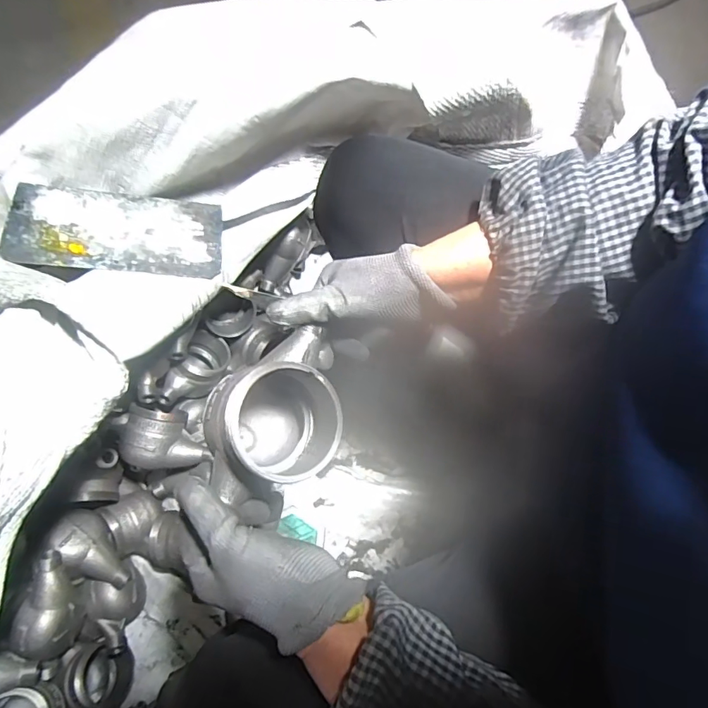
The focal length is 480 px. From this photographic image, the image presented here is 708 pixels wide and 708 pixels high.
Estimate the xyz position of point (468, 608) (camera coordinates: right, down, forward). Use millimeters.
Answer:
(79, 175, 332)

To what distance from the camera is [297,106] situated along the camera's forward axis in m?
0.520

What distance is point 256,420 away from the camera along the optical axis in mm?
377

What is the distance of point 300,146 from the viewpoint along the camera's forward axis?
60.6cm

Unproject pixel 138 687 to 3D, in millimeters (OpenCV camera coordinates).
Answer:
(-286, 443, 636)

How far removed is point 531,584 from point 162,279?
1.571ft

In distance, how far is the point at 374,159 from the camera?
1.276 feet

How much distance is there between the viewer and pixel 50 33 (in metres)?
1.155

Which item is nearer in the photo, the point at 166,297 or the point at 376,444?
the point at 166,297

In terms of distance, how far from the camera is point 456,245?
1.131 feet

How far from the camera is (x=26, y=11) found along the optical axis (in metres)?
1.110

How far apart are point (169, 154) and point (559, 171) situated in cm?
44.5

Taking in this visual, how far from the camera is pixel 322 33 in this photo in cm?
69.2

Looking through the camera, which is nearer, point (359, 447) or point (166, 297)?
point (166, 297)

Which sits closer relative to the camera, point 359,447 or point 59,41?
point 359,447

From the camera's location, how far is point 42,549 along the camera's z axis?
0.580 m

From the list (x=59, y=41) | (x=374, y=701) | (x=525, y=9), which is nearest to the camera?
(x=374, y=701)

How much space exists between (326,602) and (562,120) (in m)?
0.636

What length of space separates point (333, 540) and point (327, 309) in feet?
1.466

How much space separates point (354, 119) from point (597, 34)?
0.285m

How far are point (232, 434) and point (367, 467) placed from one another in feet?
1.489

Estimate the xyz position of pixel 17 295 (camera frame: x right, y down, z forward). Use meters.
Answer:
(-0.325, -0.057, 0.461)

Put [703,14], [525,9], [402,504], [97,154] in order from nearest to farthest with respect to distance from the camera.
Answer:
1. [525,9]
2. [97,154]
3. [402,504]
4. [703,14]
